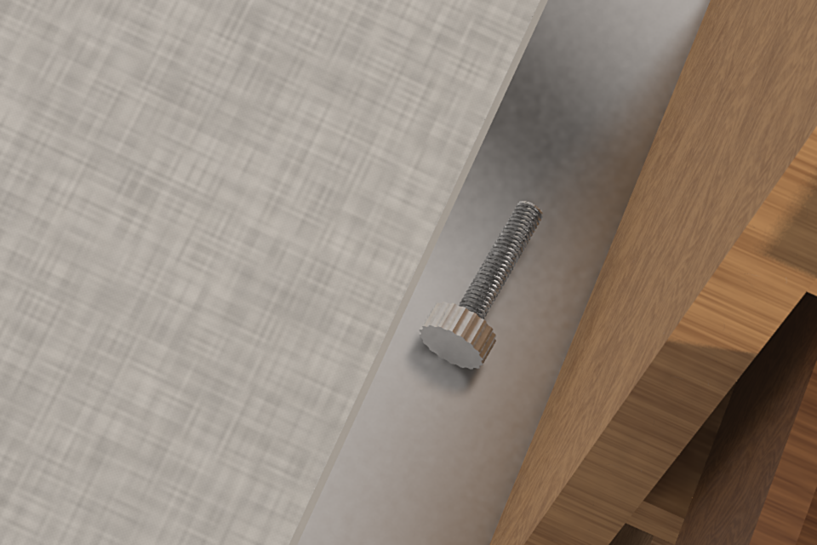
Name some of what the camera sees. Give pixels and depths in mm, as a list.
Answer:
- bolt (465, 320): 841 mm

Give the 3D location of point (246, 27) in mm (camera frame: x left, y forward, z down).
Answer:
(83, 1637, -125)

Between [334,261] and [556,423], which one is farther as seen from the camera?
[334,261]

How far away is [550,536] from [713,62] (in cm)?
14.3

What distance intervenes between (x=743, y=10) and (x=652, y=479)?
15.3 centimetres

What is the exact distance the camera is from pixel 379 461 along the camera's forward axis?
0.842m

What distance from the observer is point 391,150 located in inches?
63.99

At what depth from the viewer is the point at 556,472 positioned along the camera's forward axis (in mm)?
731

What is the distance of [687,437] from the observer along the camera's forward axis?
2.122 feet

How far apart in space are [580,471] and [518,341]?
0.593ft

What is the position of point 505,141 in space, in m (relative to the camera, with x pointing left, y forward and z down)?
(-0.027, 0.883, -0.036)

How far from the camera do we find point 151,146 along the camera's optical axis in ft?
5.258

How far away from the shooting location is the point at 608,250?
87.6 centimetres

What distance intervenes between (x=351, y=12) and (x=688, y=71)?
0.791 meters

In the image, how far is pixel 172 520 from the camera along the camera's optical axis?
5.024 feet

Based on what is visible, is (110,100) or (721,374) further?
(110,100)

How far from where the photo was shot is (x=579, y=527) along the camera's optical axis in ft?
2.330

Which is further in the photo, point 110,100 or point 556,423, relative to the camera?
point 110,100
